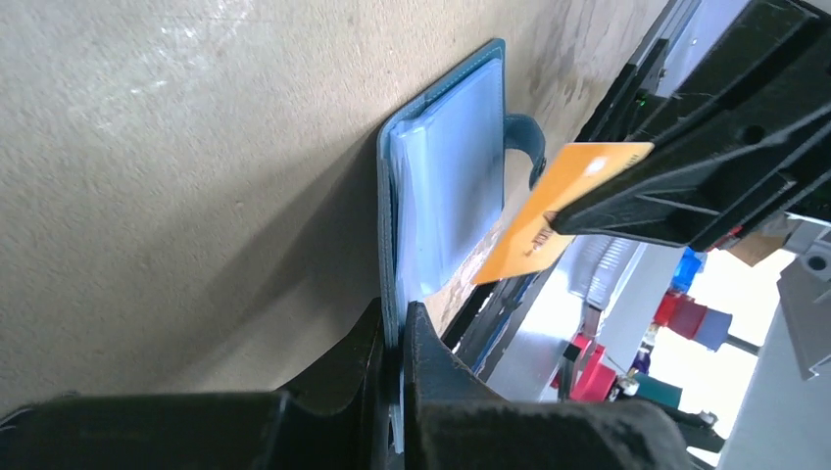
| L/R of the orange-gold card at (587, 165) w.r.t. gripper | right |
| end effector to the orange-gold card axial | 5 cm |
